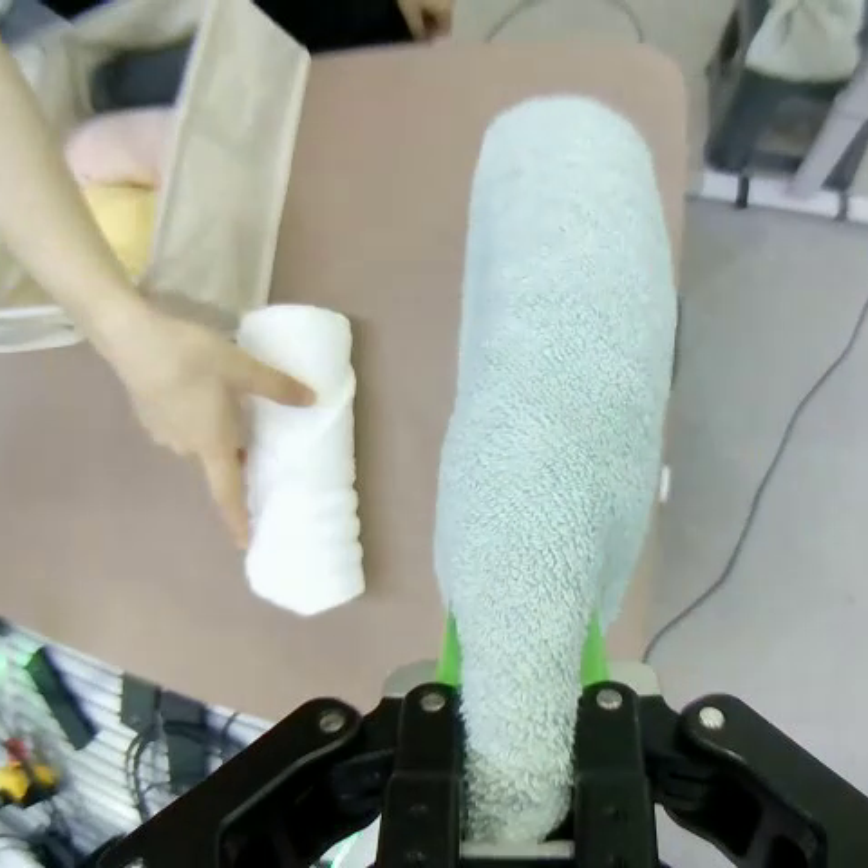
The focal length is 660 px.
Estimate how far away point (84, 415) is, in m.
0.56
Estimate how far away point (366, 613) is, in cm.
50.0
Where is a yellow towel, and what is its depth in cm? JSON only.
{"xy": [123, 208], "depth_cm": 46.4}
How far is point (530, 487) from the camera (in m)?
0.13
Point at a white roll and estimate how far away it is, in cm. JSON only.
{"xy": [304, 552], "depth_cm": 43.0}
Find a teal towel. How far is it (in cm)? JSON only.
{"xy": [550, 462], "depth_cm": 13.1}
